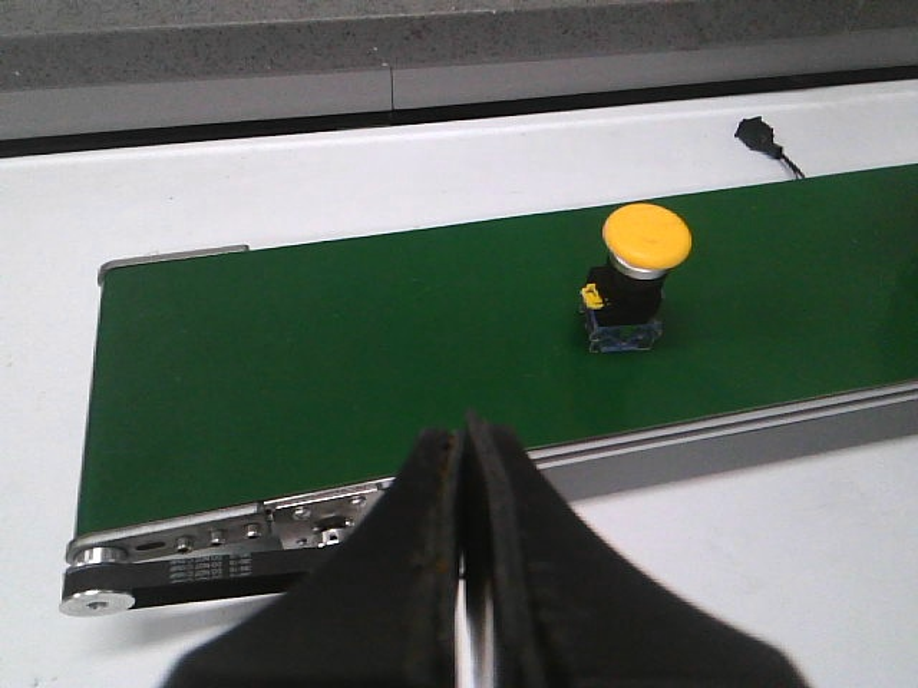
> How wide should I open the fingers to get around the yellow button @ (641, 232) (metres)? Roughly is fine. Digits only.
0.04
